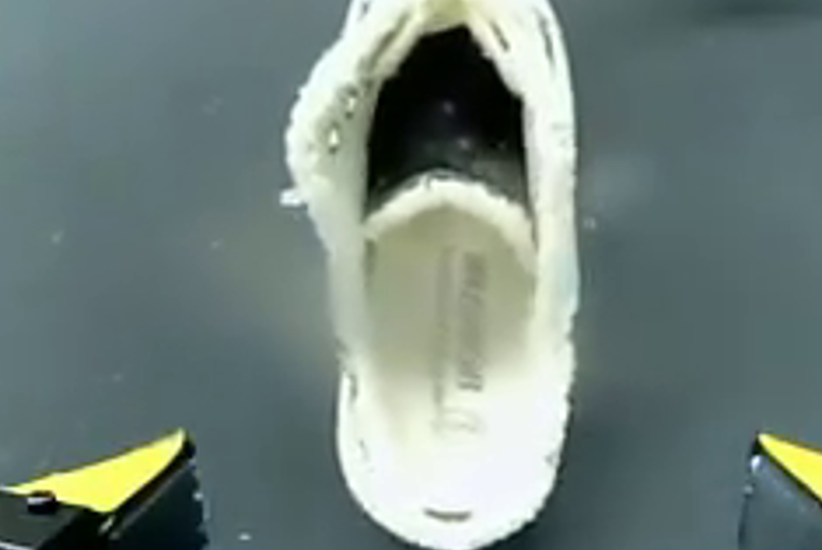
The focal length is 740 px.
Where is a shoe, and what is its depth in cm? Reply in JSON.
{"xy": [445, 236], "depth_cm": 23.5}
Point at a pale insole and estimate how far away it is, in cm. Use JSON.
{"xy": [445, 327], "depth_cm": 24.7}
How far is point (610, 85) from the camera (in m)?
0.35
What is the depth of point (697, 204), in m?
0.32
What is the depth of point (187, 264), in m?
0.29
